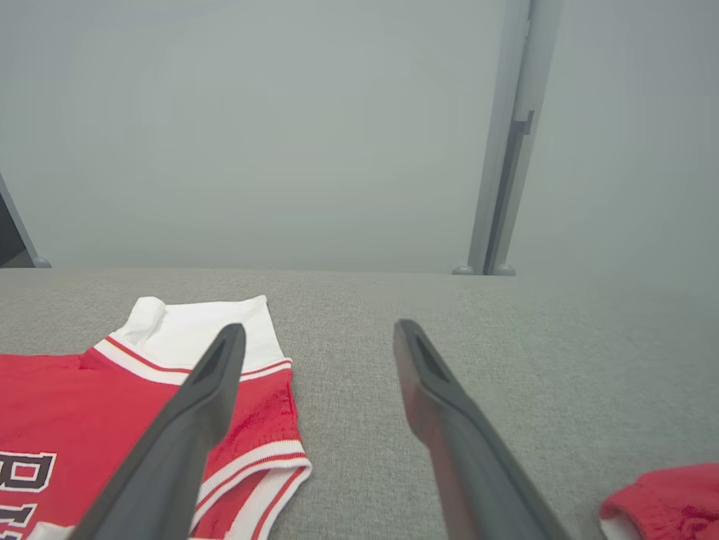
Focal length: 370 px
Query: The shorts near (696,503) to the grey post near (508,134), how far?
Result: 23.0 inches
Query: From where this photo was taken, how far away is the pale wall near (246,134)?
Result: 25.3 inches
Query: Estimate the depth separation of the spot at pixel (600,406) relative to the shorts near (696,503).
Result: 3.4 inches
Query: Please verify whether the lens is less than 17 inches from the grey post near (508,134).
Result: Nope
